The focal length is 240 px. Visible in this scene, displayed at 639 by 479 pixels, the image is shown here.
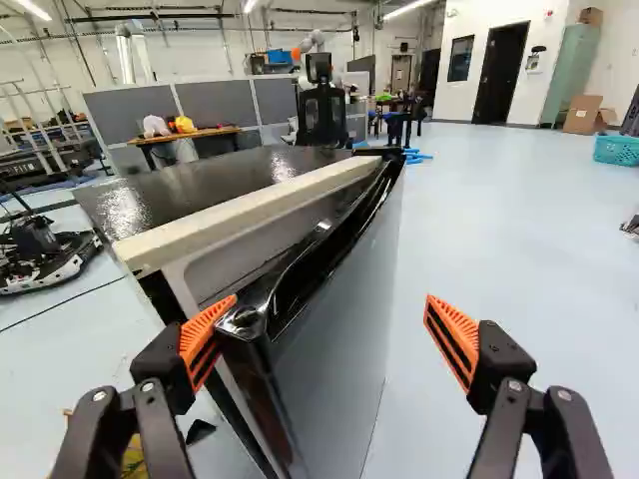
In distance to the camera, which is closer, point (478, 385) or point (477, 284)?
point (478, 385)

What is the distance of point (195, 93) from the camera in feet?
8.326

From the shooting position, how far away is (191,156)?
2.829m

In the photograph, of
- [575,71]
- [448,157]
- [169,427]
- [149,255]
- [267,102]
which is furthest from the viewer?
[575,71]

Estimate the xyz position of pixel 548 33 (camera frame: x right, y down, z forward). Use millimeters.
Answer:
(4152, -4094, 4271)

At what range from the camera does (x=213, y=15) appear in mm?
5653

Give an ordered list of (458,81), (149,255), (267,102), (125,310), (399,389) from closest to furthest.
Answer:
1. (149,255)
2. (399,389)
3. (125,310)
4. (267,102)
5. (458,81)

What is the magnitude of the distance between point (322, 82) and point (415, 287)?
60.67 inches

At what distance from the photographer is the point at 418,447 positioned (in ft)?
2.237

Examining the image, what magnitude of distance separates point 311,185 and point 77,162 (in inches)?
223.81

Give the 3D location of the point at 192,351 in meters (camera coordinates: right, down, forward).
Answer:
(-0.072, 0.054, 0.124)

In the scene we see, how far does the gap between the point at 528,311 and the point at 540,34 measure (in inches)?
251.09

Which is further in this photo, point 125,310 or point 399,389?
point 125,310

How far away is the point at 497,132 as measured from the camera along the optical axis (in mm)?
5166

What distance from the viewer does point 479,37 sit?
5380 millimetres

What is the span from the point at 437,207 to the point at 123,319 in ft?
7.632

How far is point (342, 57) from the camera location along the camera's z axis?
24.136 ft

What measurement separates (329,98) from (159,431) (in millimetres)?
2014

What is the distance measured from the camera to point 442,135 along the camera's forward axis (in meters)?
5.342

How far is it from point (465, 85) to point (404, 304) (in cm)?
728.0

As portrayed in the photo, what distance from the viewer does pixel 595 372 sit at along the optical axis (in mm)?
841

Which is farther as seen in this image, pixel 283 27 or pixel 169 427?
pixel 283 27

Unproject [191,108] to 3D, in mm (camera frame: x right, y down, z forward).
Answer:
(-1511, -1545, 2583)
